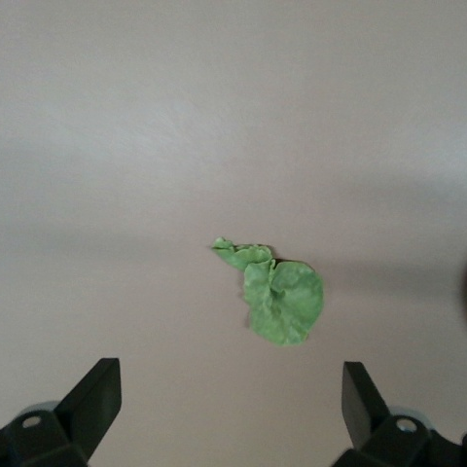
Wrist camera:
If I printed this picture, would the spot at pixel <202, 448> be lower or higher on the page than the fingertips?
Lower
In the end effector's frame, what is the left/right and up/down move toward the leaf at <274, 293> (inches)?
Right: 1.2 in; down: 0.9 in
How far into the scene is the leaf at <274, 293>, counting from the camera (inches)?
16.7 in
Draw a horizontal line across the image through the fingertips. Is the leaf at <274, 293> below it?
No
